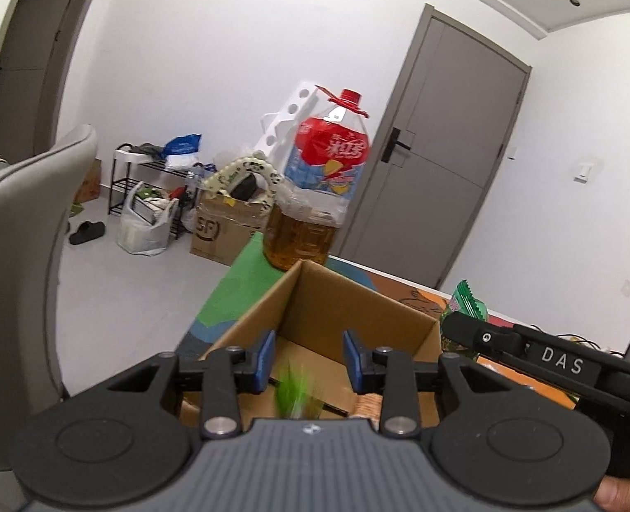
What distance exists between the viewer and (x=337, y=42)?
1556 mm

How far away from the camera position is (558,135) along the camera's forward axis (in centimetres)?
118.9

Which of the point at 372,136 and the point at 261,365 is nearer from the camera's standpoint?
the point at 261,365

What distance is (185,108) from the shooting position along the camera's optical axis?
173.9cm

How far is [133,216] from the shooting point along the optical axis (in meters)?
1.53

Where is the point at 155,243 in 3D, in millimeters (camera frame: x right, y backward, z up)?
(-916, -1598, 79)

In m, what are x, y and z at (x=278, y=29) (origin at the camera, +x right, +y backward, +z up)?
(-0.219, -1.527, 1.416)

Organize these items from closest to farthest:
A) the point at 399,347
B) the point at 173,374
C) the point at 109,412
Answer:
the point at 109,412, the point at 173,374, the point at 399,347

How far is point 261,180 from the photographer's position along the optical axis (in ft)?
5.29

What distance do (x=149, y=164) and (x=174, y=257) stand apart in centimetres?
67.6

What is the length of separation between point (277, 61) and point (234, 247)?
3.876 feet

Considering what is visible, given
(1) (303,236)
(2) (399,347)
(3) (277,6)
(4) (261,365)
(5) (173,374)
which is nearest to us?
(5) (173,374)

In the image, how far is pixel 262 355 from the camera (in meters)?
0.11

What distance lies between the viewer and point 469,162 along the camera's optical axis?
5.902 feet

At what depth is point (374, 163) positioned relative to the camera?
1.85m

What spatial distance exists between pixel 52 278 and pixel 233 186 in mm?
1346

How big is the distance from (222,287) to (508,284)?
1.55 meters

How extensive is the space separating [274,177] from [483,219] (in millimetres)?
1377

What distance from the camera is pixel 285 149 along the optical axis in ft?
5.85

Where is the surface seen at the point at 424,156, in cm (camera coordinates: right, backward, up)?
(70.2, -180.9, 63.6)

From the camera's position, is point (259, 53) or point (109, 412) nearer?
point (109, 412)

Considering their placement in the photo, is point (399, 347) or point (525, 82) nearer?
point (399, 347)

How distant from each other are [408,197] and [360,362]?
1954mm
